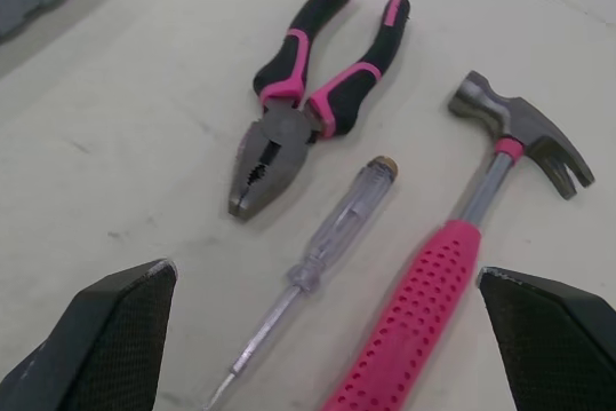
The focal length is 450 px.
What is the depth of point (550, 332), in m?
0.075
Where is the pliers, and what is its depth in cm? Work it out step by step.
Pixel: (278, 140)
Opposite edges: (259, 71), (352, 126)
Span in the image = √((352 - 259)² + (126 - 71)²) = 108 px
Actual span ≈ 4.8 cm
Distance = focal length × actual span / span in the image = 450 × 4.8 / 108 = 20.0 cm
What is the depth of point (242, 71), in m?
0.215
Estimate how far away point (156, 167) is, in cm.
18.6
